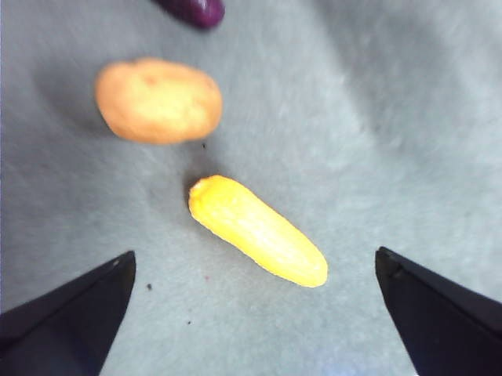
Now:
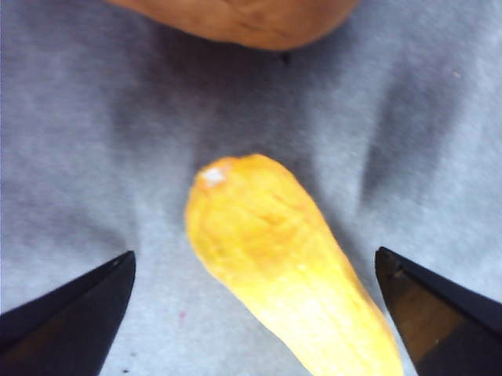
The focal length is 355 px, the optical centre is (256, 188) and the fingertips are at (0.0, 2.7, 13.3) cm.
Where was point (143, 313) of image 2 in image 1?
[187, 283]
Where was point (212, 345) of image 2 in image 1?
[229, 292]
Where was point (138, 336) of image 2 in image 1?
[189, 298]
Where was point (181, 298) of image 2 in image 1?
[202, 268]
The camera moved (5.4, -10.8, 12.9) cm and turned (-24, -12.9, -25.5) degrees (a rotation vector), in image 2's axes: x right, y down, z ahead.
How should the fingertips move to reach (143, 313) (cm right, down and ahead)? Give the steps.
Match in image 1: (187, 283)
Lens distortion: small
With the camera's turn undone = (187, 283) rotated by (24, 12.9, 25.5) degrees = (266, 115)
Parallax in y = 115 - 313 = -198 px
Pixels from centre = 115 - 188 = -73 px
Depth = (focal length * move down - pixels from centre * move ahead) / parallax = (355 * (-10.8) - (-73) * 12.9) / (-198) = (-3834 - (-941.7)) / (-198) = -2892.3 / (-198) = 14.6 cm
Right of the camera = (x - centre x) * depth / focal length = (143 - 256) * 14.6 / 355 = -4.6 cm
Down from the camera = (y - centre y) * depth / focal length = (313 - 188) * 14.6 / 355 = 5.1 cm
Offset = (right, down, depth) - fingertips = (-4.6, 5.1, 14.6) - (0.0, 2.7, 13.3) = (-4.6, 2.4, 1.3) cm
Is that point where the fingertips would close? no
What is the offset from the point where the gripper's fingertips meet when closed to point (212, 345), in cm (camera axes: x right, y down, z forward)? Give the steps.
Match in image 1: (229, 292)
Lens distortion: small
With the camera's turn undone = (229, 292) rotated by (24, 12.9, 25.5) degrees = (299, 141)
Parallax in y = 141 - 345 = -204 px
Pixels from centre = 141 - 188 = -47 px
Depth = (focal length * move down - pixels from centre * move ahead) / parallax = (355 * (-10.8) - (-47) * 12.9) / (-204) = (-3834 - (-606.3)) / (-204) = -3227.7 / (-204) = 15.8 cm
Right of the camera = (x - centre x) * depth / focal length = (212 - 256) * 15.8 / 355 = -2.0 cm
Down from the camera = (y - centre y) * depth / focal length = (345 - 188) * 15.8 / 355 = 7.0 cm
Offset = (right, down, depth) - fingertips = (-2.0, 7.0, 15.8) - (0.0, 2.7, 13.3) = (-2.0, 4.3, 2.5) cm
Is that point where the fingertips would close? no
